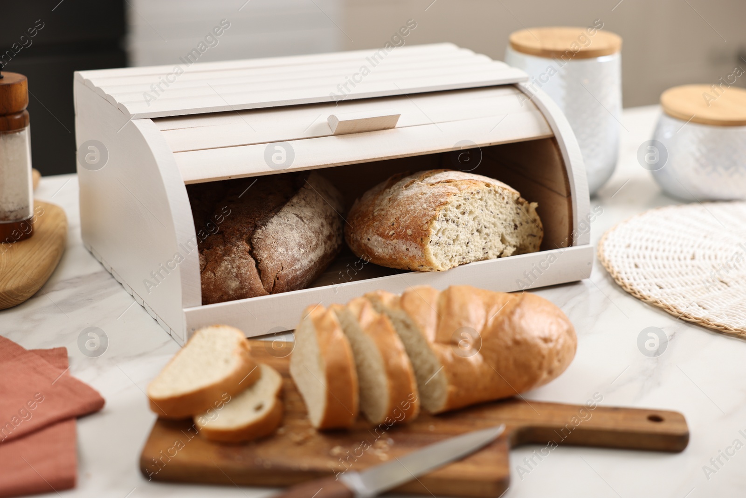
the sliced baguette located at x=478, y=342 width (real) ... 8.4 centimetres
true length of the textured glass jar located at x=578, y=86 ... 16.2 centimetres
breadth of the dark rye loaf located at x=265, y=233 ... 13.0 centimetres
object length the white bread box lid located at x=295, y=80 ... 39.8 centimetres
